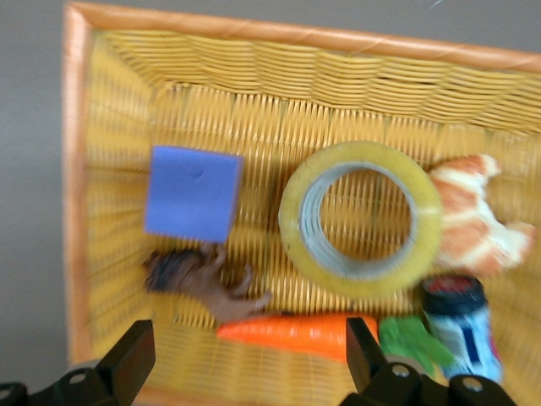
<question>In the left-right direction, how far is the toy croissant @ (473, 222) from the fingers in cm?</question>
<answer>right by 16.6</answer>
<question>How far should the end effector advance along its axis to be level with the toy croissant @ (473, 222) in cm? Leave out the unit.</question>
<answer>8.9</answer>
